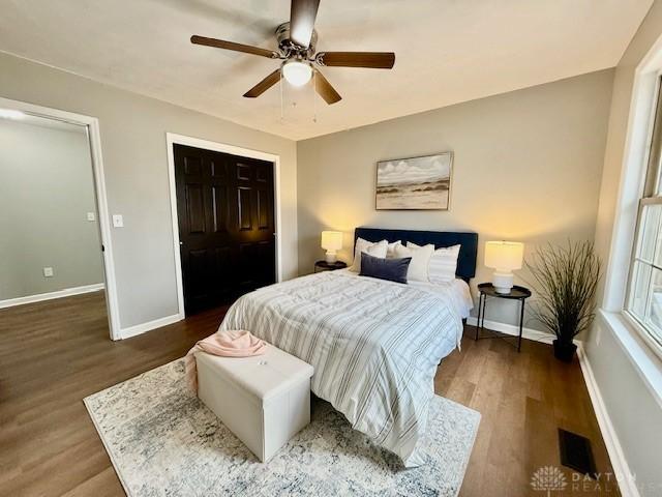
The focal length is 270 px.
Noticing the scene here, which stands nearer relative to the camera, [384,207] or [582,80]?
[582,80]

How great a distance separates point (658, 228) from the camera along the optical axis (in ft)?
5.37

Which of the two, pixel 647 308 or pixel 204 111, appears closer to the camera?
pixel 647 308

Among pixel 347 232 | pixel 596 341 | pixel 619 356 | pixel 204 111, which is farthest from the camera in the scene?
pixel 347 232

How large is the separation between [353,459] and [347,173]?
328cm

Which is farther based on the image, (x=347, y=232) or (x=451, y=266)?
(x=347, y=232)

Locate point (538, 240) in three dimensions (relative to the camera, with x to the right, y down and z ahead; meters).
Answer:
(2.00, -0.07, 2.63)

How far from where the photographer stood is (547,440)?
1.53m

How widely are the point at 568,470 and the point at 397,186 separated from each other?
281 centimetres

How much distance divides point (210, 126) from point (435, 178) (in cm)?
276

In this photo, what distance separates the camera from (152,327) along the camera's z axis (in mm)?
2998

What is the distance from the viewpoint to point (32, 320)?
316cm

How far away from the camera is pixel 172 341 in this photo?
2740mm

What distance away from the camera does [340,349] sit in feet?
5.14

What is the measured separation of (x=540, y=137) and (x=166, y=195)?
12.6ft

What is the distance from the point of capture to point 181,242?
3227 mm

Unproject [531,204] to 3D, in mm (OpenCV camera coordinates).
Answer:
(1936, -425, 2643)

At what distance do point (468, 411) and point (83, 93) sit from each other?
13.0 feet

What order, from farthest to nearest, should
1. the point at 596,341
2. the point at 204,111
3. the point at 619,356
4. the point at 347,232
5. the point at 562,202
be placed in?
1. the point at 347,232
2. the point at 204,111
3. the point at 562,202
4. the point at 596,341
5. the point at 619,356

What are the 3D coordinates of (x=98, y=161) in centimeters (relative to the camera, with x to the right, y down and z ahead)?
(-215, -81, 253)

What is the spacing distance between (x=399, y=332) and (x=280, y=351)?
756mm

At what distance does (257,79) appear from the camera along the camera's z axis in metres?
2.43

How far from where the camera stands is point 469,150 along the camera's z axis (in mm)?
2928
